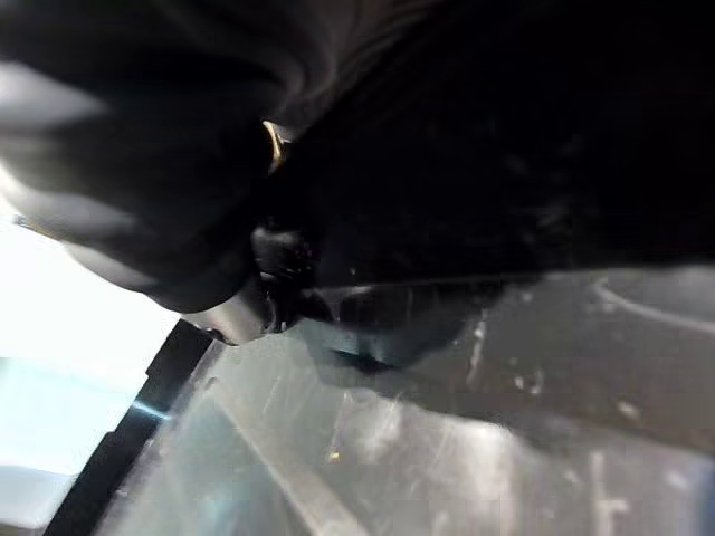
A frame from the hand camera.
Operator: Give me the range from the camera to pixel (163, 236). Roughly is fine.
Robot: Around 0.06m.
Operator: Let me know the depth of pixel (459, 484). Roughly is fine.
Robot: Around 0.08m.
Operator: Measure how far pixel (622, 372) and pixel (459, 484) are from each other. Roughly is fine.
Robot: Around 0.04m.
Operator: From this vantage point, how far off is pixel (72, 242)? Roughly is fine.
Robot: Around 0.06m.
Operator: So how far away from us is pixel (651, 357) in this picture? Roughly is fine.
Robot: Around 0.06m.
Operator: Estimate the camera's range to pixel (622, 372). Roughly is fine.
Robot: Around 0.07m.
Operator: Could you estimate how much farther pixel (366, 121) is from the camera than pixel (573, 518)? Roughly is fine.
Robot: Around 0.02m.
